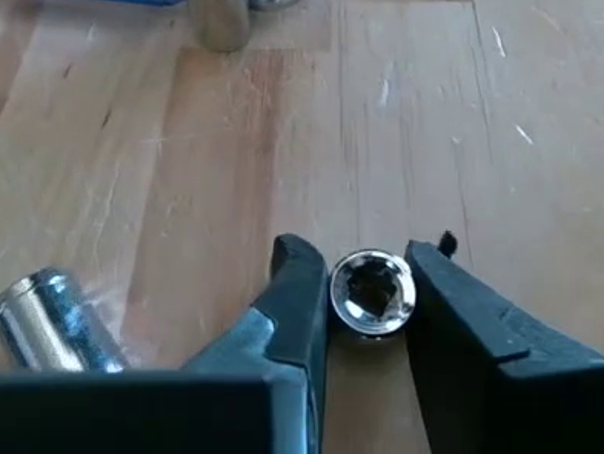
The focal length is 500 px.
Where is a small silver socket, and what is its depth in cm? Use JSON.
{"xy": [371, 291], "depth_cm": 9.3}
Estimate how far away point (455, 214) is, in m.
0.117
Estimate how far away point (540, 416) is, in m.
0.048
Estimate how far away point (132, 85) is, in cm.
13.4
